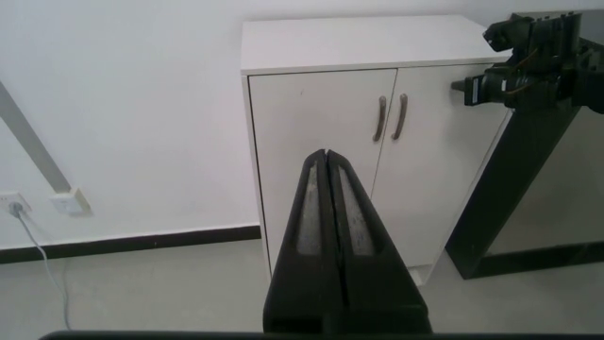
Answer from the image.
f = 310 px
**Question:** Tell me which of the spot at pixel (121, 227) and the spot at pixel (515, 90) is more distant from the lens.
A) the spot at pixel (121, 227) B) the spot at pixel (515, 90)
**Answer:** A) the spot at pixel (121, 227)

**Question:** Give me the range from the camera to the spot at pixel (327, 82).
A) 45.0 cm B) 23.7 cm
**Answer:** A) 45.0 cm

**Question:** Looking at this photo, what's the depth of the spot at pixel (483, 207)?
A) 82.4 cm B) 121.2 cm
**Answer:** A) 82.4 cm

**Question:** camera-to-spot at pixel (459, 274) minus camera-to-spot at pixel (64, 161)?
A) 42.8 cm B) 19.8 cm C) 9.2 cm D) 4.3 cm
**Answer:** B) 19.8 cm

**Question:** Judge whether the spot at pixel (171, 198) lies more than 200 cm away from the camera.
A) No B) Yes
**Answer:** A) No

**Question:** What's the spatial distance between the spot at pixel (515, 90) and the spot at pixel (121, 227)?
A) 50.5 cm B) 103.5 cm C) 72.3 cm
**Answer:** B) 103.5 cm

